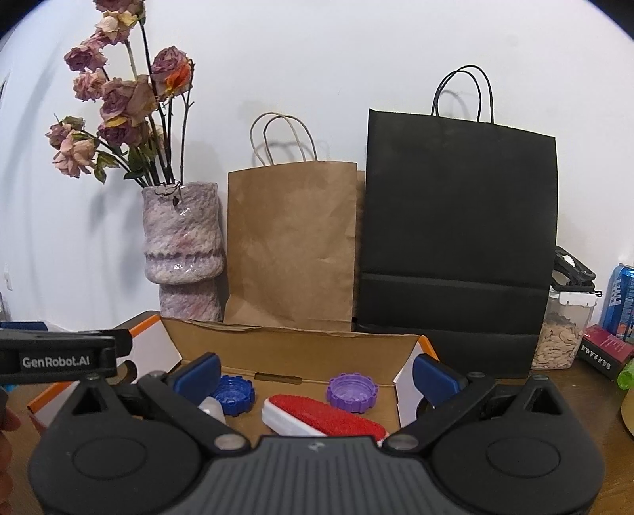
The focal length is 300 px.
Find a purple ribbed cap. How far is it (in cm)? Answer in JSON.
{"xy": [352, 391], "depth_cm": 29.1}
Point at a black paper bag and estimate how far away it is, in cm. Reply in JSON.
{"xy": [459, 246], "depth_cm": 31.4}
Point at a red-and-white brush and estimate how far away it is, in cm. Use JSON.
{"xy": [321, 415], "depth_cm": 21.2}
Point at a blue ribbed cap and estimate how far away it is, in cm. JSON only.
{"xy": [234, 394], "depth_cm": 28.1}
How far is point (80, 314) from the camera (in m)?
0.67
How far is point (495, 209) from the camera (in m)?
0.29
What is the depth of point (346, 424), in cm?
19.5
